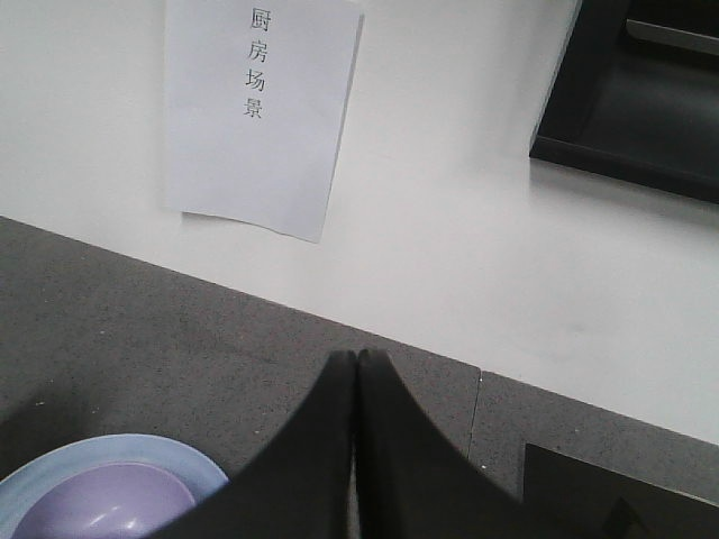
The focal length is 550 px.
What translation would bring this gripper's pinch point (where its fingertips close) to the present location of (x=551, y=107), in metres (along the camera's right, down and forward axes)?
(0.171, -0.160, 0.382)

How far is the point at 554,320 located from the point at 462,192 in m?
0.194

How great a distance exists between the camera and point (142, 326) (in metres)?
0.704

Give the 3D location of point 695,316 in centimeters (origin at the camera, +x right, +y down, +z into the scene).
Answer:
(36.8, 7.0, 61.7)

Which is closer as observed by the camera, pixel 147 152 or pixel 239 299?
pixel 147 152

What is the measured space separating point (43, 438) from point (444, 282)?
1.505 ft

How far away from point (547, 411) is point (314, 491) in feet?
2.235

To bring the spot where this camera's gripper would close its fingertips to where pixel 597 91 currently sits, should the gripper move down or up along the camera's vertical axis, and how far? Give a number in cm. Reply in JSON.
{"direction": "up", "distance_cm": 17.2}

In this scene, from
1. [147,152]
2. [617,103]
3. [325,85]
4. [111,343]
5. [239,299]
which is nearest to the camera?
[617,103]

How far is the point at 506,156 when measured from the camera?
0.596m

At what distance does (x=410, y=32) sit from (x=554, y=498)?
0.495 m

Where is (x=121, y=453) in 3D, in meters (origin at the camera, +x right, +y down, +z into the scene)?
(-0.218, 0.185, 0.518)

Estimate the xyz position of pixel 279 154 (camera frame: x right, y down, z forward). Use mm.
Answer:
(-96, -118, 667)

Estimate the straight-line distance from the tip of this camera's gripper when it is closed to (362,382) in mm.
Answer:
22

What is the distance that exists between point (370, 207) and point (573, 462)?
0.365 m

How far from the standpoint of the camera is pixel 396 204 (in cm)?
66.0

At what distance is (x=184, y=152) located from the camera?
0.684 m

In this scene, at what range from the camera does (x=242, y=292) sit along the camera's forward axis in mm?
793

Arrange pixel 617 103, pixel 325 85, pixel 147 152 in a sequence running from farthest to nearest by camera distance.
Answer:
pixel 147 152, pixel 325 85, pixel 617 103

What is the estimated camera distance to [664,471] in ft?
2.076

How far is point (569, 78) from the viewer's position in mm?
490

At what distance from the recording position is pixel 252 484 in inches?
2.71

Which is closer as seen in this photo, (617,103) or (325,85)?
(617,103)

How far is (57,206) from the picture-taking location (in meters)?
0.813

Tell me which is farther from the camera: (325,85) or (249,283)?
(249,283)

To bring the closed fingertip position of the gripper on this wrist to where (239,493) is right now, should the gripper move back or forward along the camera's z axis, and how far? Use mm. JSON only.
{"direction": "back", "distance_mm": 54}

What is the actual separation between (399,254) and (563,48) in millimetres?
295
